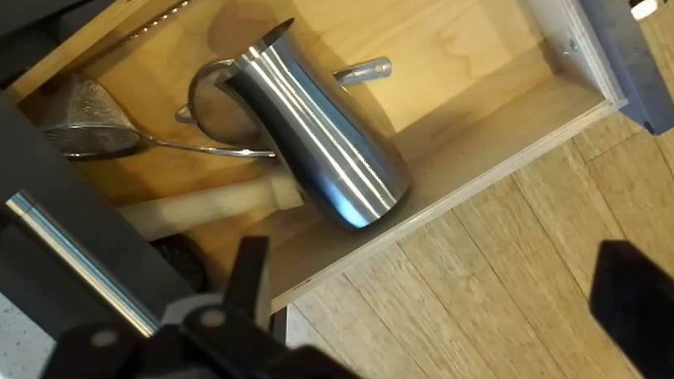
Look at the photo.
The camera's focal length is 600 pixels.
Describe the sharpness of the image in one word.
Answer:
Soft
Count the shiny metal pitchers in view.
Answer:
There is one shiny metal pitcher.
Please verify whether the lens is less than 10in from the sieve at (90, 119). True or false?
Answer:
false
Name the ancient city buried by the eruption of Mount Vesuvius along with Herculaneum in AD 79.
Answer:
Pompeii
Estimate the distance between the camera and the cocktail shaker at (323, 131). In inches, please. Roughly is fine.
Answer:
18in
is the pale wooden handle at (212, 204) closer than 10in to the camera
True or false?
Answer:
false
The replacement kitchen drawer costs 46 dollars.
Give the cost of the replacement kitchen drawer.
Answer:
46 dollars
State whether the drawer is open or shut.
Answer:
Open
